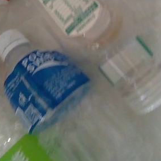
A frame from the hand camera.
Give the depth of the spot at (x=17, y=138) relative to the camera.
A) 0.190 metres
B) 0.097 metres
A
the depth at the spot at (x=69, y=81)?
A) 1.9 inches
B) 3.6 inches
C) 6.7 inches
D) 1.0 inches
C
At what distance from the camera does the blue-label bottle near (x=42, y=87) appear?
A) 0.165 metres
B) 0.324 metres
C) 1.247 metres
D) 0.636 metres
A
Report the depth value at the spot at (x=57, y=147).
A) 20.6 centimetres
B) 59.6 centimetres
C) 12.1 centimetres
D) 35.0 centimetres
A
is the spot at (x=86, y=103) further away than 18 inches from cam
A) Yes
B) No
B
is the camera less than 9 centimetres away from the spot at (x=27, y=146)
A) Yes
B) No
B
